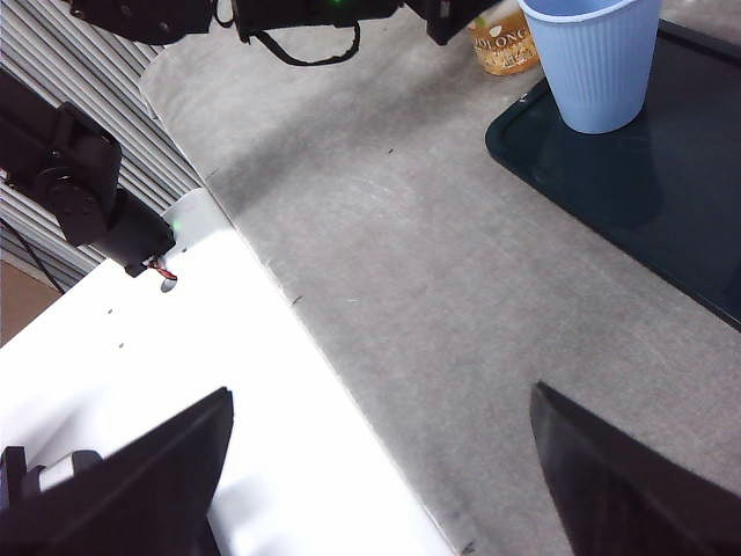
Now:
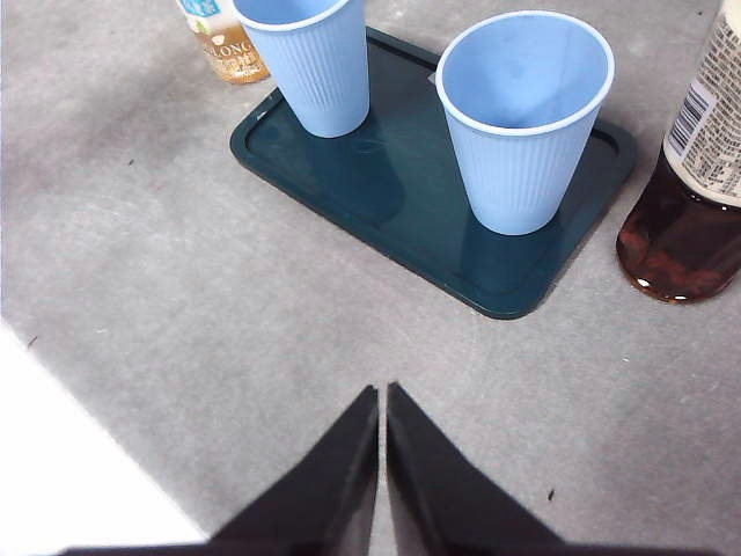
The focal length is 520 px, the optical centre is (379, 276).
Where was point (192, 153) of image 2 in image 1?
[447, 145]
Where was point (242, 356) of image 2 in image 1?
[476, 346]
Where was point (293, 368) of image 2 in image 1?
[527, 369]
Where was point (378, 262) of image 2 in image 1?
[635, 272]
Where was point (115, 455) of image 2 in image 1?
[353, 413]
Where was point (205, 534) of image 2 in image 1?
[427, 509]
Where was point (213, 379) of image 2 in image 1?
[446, 363]
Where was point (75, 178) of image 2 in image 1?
[343, 163]
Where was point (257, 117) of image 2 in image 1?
[517, 110]
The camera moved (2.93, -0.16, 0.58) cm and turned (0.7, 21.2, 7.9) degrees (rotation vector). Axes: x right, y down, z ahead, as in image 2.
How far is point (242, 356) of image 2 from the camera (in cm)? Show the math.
Same point in image 1: (476, 346)
Lens distortion: small
Corrected for the turn = (476, 346) rotated by (-0.7, -21.2, -7.9) degrees = (291, 352)
Disparity in x = 291 - 242 = 49 px
Pixels from centre = 291 - 379 = -88 px
Depth = (focal length * move right - pixels from centre * move ahead) / disparity = (520 * 2.93 - (-88) * 0.58) / 49 = (1523.6 - (-51.04)) / 49 = 1574.64 / 49 = 32.1 cm
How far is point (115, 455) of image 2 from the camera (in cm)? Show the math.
Same point in image 1: (353, 413)
Lens distortion: small
Corrected for the turn = (353, 413) rotated by (-0.7, -21.2, -7.9) degrees = (169, 449)
Disparity in x = 169 - 115 = 54 px
Pixels from centre = 169 - 379 = -210 px
Depth = (focal length * move right - pixels from centre * move ahead) / disparity = (520 * 2.93 - (-210) * 0.58) / 54 = (1523.6 - (-121.8)) / 54 = 1645.4 / 54 = 30.5 cm
